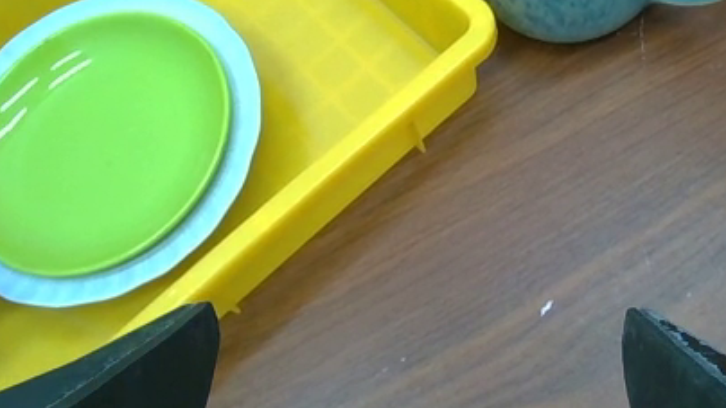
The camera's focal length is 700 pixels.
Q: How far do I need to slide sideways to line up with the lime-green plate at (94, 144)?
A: left 0.181 m
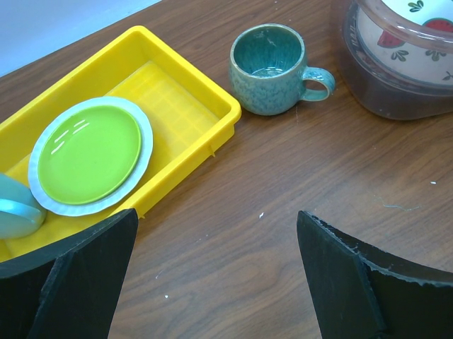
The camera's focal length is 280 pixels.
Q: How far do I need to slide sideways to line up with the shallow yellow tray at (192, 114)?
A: left 0.048 m
